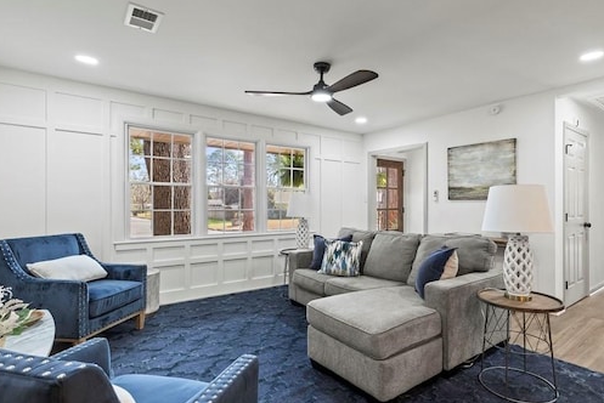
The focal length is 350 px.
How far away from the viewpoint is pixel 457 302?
2305mm

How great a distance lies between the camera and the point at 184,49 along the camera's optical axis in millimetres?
3145

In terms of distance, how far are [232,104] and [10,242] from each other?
2732 millimetres

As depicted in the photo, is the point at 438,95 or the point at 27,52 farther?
the point at 438,95

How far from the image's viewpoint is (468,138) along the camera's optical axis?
456 centimetres

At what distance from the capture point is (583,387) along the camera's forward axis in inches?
81.6

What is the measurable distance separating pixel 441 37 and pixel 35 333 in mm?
3373

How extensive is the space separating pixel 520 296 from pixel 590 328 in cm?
182

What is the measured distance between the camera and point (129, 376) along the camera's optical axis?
157 centimetres

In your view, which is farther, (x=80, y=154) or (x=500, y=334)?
(x=80, y=154)

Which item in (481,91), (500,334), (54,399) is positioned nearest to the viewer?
(54,399)

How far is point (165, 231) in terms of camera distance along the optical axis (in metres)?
4.58

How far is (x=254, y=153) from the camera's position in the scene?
17.2ft

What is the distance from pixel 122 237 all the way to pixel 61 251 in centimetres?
70

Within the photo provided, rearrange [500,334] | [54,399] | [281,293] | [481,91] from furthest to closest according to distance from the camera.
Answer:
1. [281,293]
2. [481,91]
3. [500,334]
4. [54,399]

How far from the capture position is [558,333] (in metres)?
3.05

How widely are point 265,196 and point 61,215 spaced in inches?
95.1

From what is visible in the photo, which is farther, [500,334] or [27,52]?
[27,52]

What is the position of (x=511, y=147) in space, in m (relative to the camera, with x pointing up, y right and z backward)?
(0.66, 2.57, -4.05)

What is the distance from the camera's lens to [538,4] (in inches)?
87.0

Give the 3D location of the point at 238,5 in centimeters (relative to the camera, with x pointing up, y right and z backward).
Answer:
(131, -41, -243)

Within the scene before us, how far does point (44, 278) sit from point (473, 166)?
15.7 ft

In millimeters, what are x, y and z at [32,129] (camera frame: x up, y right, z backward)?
(716, -2688, -3813)
